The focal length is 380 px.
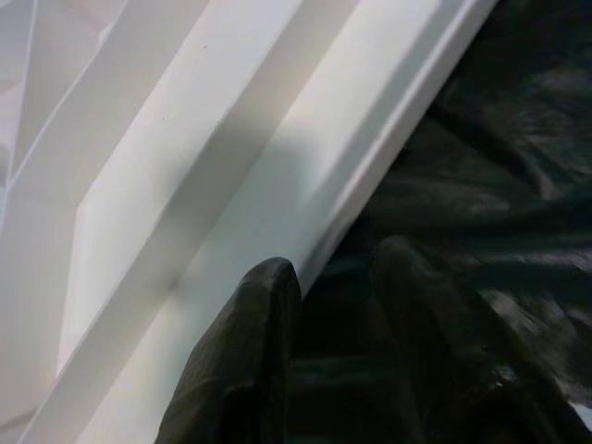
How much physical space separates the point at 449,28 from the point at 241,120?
75 millimetres

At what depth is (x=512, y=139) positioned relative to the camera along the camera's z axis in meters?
0.130

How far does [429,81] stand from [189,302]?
0.114m

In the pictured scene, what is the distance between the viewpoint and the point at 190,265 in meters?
0.145

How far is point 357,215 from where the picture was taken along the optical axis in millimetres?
131

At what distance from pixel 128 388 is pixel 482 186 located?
5.75 inches

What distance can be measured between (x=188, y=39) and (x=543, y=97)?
0.160 meters

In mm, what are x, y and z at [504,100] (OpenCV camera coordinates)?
(72, -44, 134)

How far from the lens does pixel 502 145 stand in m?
0.131

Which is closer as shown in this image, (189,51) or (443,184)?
(443,184)

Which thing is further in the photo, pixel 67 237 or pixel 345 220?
pixel 67 237

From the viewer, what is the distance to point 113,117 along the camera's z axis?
18.8 cm

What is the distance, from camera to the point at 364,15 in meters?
0.139

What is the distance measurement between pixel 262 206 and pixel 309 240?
0.082 ft

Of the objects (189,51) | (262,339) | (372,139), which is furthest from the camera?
(189,51)

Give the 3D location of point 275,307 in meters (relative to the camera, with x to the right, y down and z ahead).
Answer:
(-0.005, 0.016, 0.071)

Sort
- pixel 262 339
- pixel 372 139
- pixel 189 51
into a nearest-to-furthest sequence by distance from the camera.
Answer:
pixel 262 339 < pixel 372 139 < pixel 189 51

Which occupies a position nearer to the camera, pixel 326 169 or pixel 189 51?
pixel 326 169

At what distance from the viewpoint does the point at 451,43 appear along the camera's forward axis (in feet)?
0.398

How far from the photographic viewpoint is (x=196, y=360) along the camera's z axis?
2.46 inches

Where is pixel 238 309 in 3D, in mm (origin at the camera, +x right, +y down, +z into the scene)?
(-12, 16, 70)

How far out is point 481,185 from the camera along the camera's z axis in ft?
0.428

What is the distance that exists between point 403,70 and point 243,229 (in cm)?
7.8
